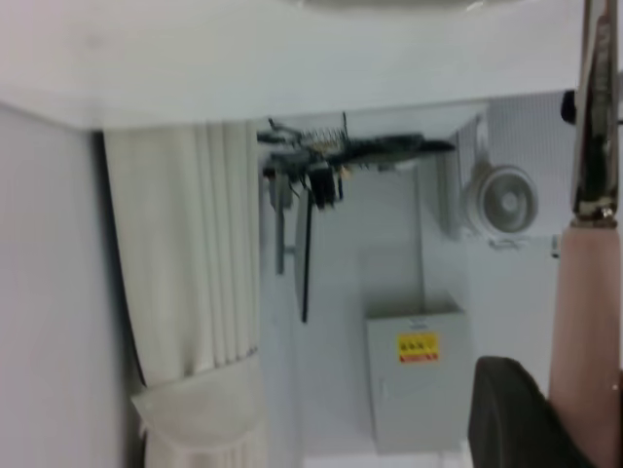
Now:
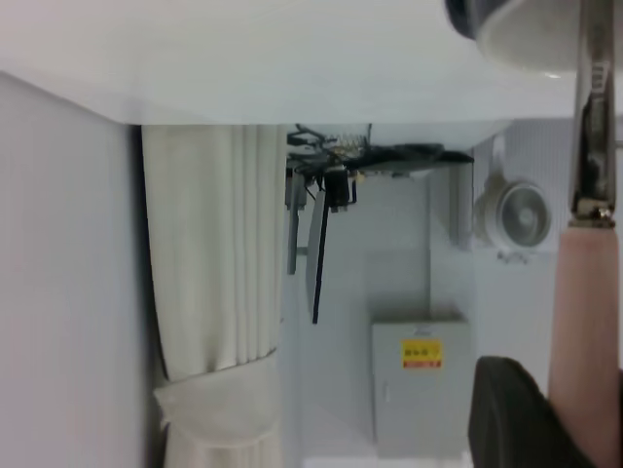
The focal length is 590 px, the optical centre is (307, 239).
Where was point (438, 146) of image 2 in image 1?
[418, 136]
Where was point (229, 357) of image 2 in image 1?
[206, 360]
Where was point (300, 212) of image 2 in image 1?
[286, 211]
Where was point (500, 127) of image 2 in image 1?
[478, 110]
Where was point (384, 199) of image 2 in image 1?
[373, 194]
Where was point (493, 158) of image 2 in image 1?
[477, 143]
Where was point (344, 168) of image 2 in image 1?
[327, 165]
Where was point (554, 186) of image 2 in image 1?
[541, 172]
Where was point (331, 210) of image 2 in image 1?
[317, 207]
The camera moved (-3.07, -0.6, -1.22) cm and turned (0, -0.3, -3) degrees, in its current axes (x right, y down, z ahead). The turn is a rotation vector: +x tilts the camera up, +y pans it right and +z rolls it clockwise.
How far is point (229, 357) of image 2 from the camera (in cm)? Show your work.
Match in image 1: (206, 360)
Lens distortion: small
With the camera's turn undone = (206, 360) rotated by (0, 0.3, 3) degrees = (203, 355)
Shift in x = 203 - 229 = -26 px
Pixels from centre = 203 - 307 = -104 px
Depth = (focal length * move right - pixels from centre * move ahead) / shift = (590 * (-3.07) - (-104) * (-1.22)) / (-26) = (-1811.3 - 126.88) / (-26) = -1938.18 / (-26) = 74.5 cm
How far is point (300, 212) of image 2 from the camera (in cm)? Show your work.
Match in image 1: (286, 211)
Lens distortion: small
With the camera's turn undone = (286, 211) rotated by (0, 0.3, 3) degrees = (291, 210)
Shift in x = 291 - 300 = -9 px, too small to triangulate
Estimated depth: about 193.2 cm
